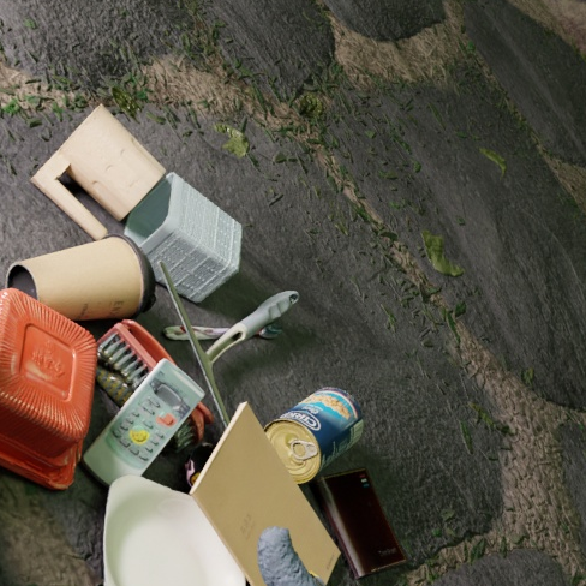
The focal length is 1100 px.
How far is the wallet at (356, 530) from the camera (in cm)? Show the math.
Edges: (337, 473), (381, 570)
Actual span parallel to the image plane: about 12.1 cm
Span in the image = sqrt((381 - 337)^2 + (570 - 473)^2) = 107 px
Distance = focal length * actual span / span in the image = 1100 * 12.1 / 107 = 124.4 cm
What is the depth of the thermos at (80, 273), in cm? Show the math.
Edges: (7, 286), (140, 249)
Actual span parallel to the image plane: about 14.1 cm
Span in the image = sqrt((140 - 7)^2 + (286 - 249)^2) = 138 px
Distance = focal length * actual span / span in the image = 1100 * 14.1 / 138 = 112.4 cm
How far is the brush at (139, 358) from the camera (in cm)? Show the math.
Edges: (104, 333), (199, 443)
Actual span parallel to the image plane: about 14.8 cm
Span in the image = sqrt((199 - 104)^2 + (443 - 333)^2) = 145 px
Distance = focal length * actual span / span in the image = 1100 * 14.8 / 145 = 112.3 cm
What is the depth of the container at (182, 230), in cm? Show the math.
Edges: (137, 203), (232, 276)
Actual span parallel to the image plane: about 13.6 cm
Span in the image = sqrt((232 - 137)^2 + (276 - 203)^2) = 120 px
Distance = focal length * actual span / span in the image = 1100 * 13.6 / 120 = 124.7 cm
